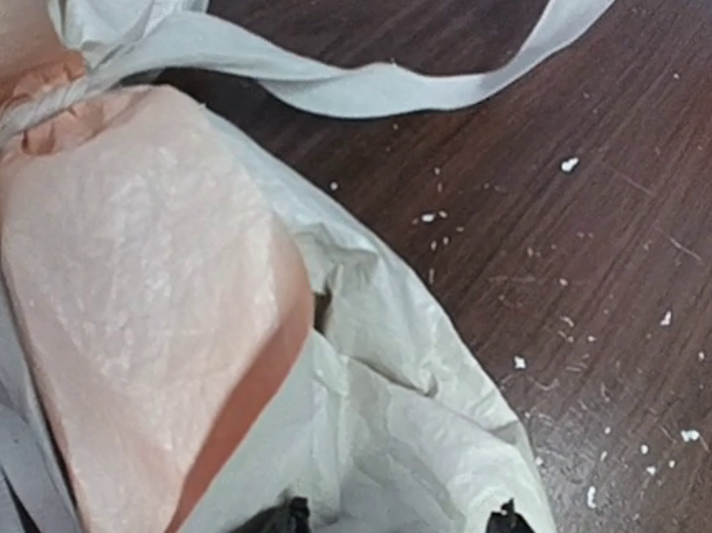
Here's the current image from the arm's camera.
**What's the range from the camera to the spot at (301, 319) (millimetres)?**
89 mm.

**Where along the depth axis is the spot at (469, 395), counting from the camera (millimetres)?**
Somewhere near 127 mm.

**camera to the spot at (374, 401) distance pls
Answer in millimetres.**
It's 116 mm away.

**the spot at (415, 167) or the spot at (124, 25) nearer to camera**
The spot at (124, 25), I think.

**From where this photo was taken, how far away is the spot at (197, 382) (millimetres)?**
Around 80 mm.

